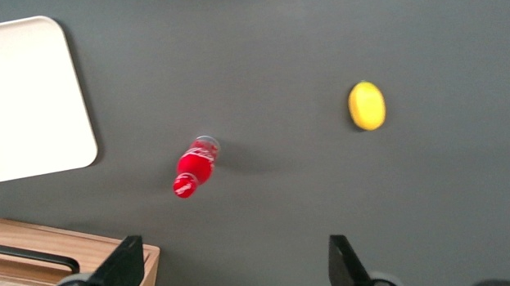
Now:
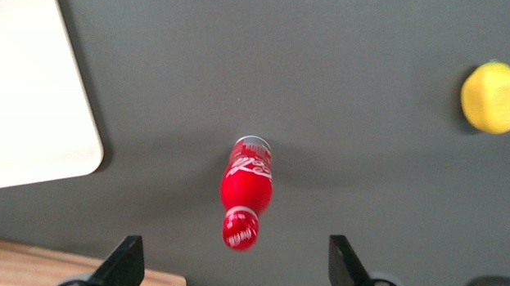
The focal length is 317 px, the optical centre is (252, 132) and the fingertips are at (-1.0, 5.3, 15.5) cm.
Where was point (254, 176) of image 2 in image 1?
[198, 158]
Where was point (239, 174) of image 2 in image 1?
[188, 156]
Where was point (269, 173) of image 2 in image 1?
[211, 157]
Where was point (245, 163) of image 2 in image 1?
[194, 150]
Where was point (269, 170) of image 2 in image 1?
[212, 156]
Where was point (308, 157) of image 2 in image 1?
[245, 151]
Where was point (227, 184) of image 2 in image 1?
[181, 163]
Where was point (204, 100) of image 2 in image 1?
[170, 111]
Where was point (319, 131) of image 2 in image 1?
[253, 131]
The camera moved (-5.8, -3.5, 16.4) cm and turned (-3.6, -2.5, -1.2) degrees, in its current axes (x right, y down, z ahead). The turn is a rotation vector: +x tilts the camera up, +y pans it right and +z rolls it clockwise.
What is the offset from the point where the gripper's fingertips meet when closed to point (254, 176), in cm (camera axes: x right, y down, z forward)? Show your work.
In image 1: (198, 158)
Lens distortion: small
Without the rotation = (198, 158) rotated by (3.6, 2.5, 1.2) degrees = (212, 137)
Shift in x = 212 − 254 = -42 px
Pixels from centre = 212 − 252 = -40 px
Depth = (focal length × move right − pixels from centre × move ahead) ÷ shift = (317 × (-5.8) − (-40) × 16.4) ÷ (-42) = (-1838.6 − (-656)) ÷ (-42) = -1182.6 ÷ (-42) = 28.2 cm
Right of the camera = (x − centre x) × depth ÷ focal length = (254 − 252) × 28.2 ÷ 317 = 0.2 cm
Down from the camera = (y − centre y) × depth ÷ focal length = (176 − 132) × 28.2 ÷ 317 = 3.9 cm
Offset = (right, down, depth) − fingertips = (0.2, 3.9, 28.2) − (-1.0, 5.3, 15.5) = (1.2, -1.4, 12.7) cm
Between the fingers? no
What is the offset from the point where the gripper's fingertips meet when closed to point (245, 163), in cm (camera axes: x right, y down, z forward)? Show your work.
In image 1: (194, 150)
Lens distortion: small
Without the rotation = (194, 150) rotated by (3.6, 2.5, 1.2) degrees = (208, 129)
Shift in x = 208 − 245 = -37 px
Pixels from centre = 208 − 252 = -44 px
Depth = (focal length × move right − pixels from centre × move ahead) ÷ shift = (317 × (-5.8) − (-44) × 16.4) ÷ (-37) = (-1838.6 − (-721.6)) ÷ (-37) = -1117 ÷ (-37) = 30.2 cm
Right of the camera = (x − centre x) × depth ÷ focal length = (245 − 252) × 30.2 ÷ 317 = -0.7 cm
Down from the camera = (y − centre y) × depth ÷ focal length = (163 − 132) × 30.2 ÷ 317 = 3.0 cm
Offset = (right, down, depth) − fingertips = (-0.7, 3.0, 30.2) − (-1.0, 5.3, 15.5) = (0.3, -2.3, 14.7) cm
Between the fingers? no
